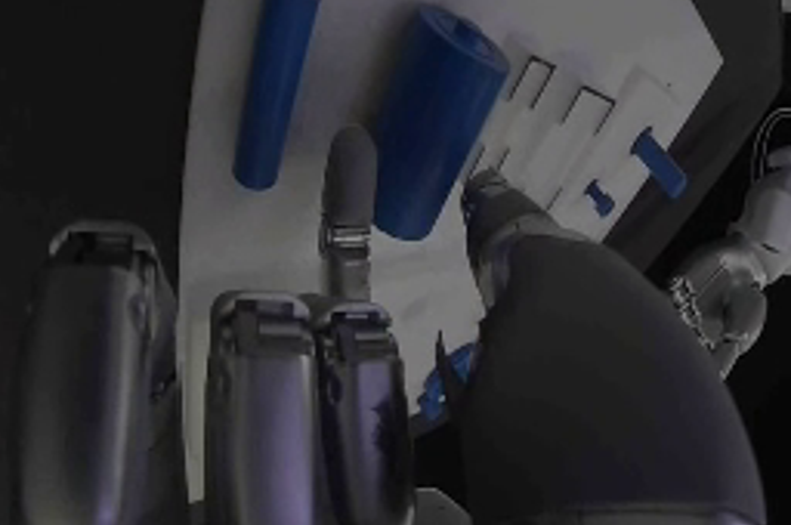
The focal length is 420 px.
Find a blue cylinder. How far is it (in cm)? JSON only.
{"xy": [449, 81], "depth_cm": 11.2}
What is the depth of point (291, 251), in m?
0.153
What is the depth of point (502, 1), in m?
0.133
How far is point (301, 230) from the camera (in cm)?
14.9
